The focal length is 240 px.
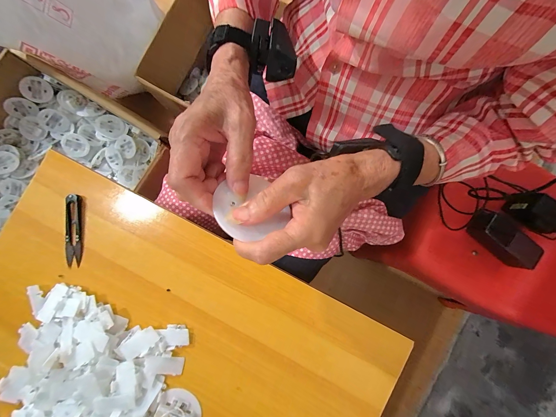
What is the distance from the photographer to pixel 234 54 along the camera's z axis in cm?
21.8

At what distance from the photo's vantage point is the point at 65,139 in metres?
0.703

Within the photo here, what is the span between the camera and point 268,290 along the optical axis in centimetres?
35.3

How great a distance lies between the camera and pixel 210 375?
33.5 centimetres

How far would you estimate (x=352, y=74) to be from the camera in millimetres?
276

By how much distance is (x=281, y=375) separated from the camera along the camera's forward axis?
1.092ft

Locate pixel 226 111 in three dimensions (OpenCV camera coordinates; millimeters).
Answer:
(-41, -76, 191)

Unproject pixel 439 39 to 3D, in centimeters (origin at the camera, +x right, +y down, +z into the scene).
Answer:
(10.6, -11.0, 15.8)

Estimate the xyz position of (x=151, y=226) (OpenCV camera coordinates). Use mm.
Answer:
(-188, 27, 359)

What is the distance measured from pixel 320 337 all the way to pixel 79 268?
0.354 meters

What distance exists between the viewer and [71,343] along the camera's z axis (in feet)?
1.032

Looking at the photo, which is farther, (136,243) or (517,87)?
(136,243)

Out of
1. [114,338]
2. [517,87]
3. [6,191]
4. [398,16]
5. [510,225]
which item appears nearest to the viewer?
[398,16]

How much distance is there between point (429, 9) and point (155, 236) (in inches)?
15.05

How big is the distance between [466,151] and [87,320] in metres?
0.484

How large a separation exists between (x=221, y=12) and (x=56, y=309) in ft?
1.374

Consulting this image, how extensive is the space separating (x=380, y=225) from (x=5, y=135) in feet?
3.147

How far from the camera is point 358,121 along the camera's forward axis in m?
0.314

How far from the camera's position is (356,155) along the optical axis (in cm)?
20.5

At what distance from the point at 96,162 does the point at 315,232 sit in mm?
818

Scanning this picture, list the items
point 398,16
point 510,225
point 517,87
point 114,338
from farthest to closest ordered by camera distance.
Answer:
1. point 510,225
2. point 114,338
3. point 517,87
4. point 398,16

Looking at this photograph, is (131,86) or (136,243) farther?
(131,86)
